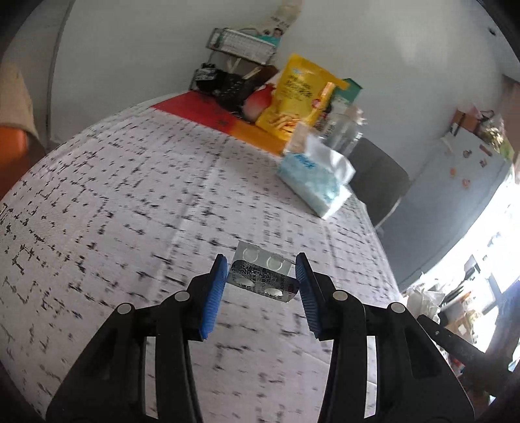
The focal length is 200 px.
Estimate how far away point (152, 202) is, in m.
0.217
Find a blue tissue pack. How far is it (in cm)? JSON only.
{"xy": [312, 182], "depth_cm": 36.3}
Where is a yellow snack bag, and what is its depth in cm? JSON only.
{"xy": [292, 94], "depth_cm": 54.9}
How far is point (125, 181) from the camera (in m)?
0.217
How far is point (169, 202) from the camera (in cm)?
22.9
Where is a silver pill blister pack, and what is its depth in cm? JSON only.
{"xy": [261, 275], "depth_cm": 12.4}
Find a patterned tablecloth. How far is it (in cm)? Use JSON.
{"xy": [129, 195], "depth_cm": 20.6}
